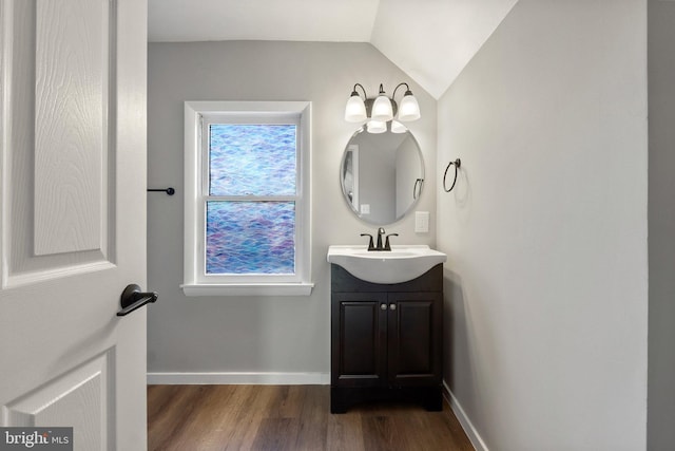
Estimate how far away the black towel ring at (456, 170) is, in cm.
183.9
